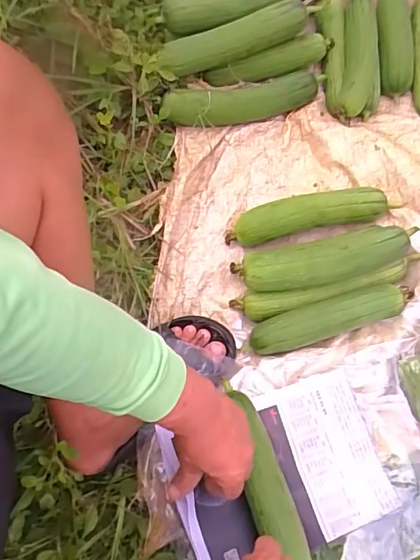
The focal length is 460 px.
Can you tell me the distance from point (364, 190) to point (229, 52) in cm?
32.3

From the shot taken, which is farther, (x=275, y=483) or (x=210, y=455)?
(x=275, y=483)

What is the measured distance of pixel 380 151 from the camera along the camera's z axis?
2.417 feet

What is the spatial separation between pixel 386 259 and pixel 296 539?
38.1cm

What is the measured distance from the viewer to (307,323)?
626 millimetres

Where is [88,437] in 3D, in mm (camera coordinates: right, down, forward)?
(-142, 185, 547)

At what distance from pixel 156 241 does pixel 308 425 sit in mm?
348

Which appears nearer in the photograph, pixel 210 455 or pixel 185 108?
pixel 210 455

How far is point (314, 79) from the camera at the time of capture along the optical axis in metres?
0.79

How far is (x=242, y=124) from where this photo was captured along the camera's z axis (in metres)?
0.81

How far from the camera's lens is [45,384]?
32.7 centimetres

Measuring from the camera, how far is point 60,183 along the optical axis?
0.35 meters

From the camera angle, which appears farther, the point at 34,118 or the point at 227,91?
the point at 227,91

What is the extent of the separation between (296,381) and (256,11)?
1.943ft

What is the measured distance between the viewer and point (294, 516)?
524 mm

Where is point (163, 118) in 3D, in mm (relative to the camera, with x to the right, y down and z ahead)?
(-74, -259, 750)

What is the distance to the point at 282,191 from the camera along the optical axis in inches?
30.17

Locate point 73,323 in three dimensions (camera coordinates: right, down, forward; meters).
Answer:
(-0.090, 0.029, 0.310)

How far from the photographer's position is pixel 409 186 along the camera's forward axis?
70.6 cm

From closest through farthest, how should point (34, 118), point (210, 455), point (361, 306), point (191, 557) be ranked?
1. point (34, 118)
2. point (210, 455)
3. point (191, 557)
4. point (361, 306)

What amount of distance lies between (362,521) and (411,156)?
544mm

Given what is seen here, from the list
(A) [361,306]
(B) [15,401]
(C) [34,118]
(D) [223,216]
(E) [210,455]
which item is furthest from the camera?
(D) [223,216]

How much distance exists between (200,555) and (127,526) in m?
0.10
